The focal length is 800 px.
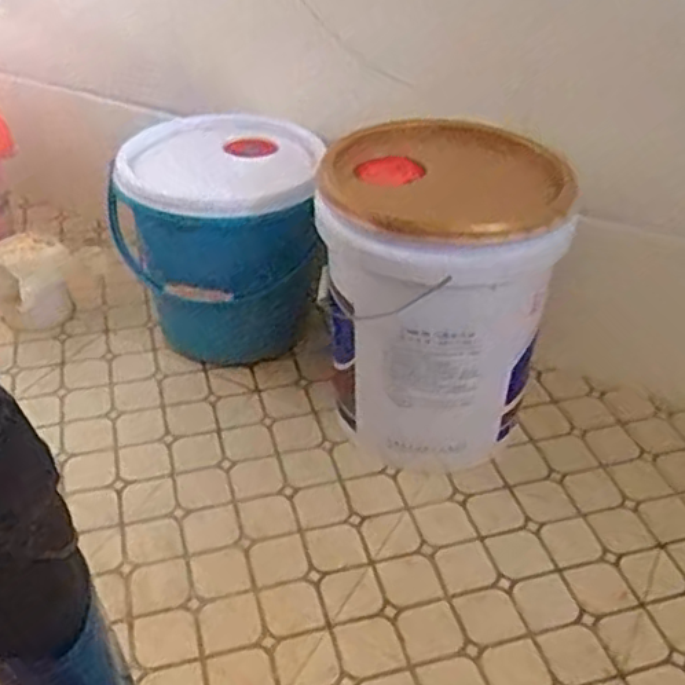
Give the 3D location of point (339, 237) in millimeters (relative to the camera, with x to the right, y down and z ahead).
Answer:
(-4, -124, 949)

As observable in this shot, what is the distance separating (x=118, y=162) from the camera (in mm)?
1169

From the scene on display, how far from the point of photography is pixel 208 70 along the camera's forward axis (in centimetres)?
142.7

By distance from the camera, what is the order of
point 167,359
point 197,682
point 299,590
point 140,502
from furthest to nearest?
1. point 167,359
2. point 140,502
3. point 299,590
4. point 197,682

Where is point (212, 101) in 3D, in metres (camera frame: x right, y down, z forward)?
(-0.231, -0.429, 1.440)

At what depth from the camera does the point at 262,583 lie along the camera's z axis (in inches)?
37.38

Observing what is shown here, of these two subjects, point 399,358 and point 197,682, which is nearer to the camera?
point 197,682

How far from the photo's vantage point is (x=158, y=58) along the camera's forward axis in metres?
1.408

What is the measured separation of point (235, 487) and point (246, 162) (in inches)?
19.23

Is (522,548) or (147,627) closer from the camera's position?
(147,627)

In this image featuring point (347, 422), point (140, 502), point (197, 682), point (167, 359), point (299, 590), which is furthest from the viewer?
point (167, 359)

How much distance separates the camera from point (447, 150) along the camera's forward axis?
1.009 meters

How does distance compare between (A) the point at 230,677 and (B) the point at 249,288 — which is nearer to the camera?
(A) the point at 230,677

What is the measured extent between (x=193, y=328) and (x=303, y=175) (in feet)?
1.090

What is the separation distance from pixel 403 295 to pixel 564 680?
45.1 centimetres

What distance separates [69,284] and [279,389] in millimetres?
466

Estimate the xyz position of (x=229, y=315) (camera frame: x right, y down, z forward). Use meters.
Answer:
(-0.188, -0.044, 1.336)

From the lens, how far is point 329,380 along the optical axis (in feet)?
3.979

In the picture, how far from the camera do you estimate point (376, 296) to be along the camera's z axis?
0.947 meters

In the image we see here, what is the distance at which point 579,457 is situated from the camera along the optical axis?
3.658 ft

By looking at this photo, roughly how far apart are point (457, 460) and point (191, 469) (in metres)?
0.363

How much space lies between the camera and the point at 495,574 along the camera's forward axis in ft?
3.106

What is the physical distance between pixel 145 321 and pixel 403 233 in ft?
2.005
